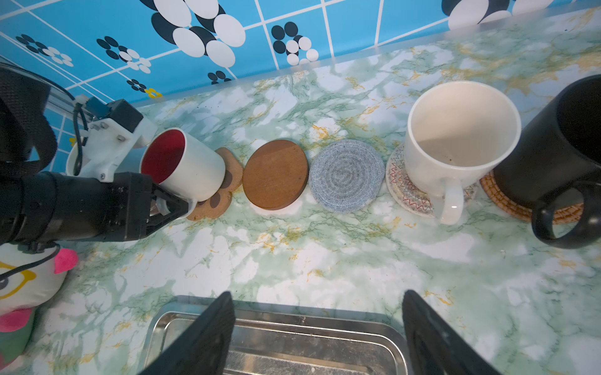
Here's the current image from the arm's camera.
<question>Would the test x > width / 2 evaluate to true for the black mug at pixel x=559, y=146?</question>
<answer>yes</answer>
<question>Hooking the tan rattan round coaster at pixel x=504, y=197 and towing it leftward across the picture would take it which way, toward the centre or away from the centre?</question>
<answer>toward the centre</answer>
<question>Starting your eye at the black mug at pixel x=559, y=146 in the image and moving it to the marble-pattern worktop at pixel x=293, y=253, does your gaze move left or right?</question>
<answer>left</answer>
